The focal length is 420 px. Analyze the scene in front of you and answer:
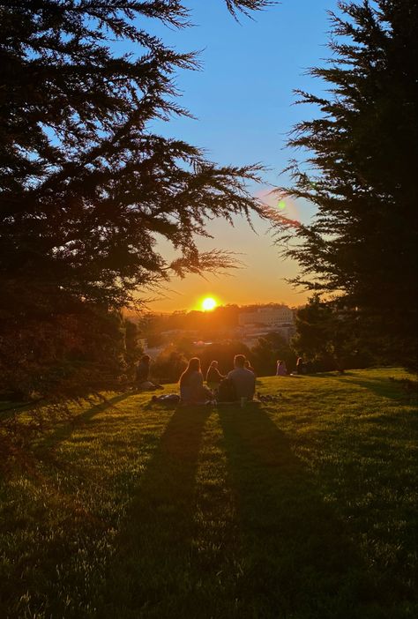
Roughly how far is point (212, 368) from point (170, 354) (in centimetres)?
2514

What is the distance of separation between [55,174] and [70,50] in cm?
85

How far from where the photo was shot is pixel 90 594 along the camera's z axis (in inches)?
133

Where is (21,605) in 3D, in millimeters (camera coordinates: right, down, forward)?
(-1431, 2260, 3244)

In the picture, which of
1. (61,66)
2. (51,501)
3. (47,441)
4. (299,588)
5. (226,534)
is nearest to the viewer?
(61,66)

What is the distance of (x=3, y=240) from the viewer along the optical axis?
2.91m

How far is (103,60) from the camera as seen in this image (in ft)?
9.96

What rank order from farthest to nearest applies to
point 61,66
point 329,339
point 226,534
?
point 329,339 → point 226,534 → point 61,66

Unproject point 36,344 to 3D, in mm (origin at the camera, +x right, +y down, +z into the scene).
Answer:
(-1363, 275, 3357)

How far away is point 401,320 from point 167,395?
34.7 feet

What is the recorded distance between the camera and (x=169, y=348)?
56.5 m

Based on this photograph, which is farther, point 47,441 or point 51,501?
point 47,441

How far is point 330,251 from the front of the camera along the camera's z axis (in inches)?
210

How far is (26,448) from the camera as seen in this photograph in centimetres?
312

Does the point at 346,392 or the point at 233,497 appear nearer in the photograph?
the point at 233,497

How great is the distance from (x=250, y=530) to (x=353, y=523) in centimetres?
115

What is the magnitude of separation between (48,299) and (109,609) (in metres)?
2.39

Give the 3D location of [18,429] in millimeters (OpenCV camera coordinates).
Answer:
(-1421, 896, 3162)

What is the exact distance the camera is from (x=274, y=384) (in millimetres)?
19922

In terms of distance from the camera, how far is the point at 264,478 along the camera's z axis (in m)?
5.96

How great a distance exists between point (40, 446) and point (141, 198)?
2.20m

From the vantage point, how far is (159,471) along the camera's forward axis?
20.9 feet

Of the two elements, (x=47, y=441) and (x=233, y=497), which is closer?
(x=233, y=497)
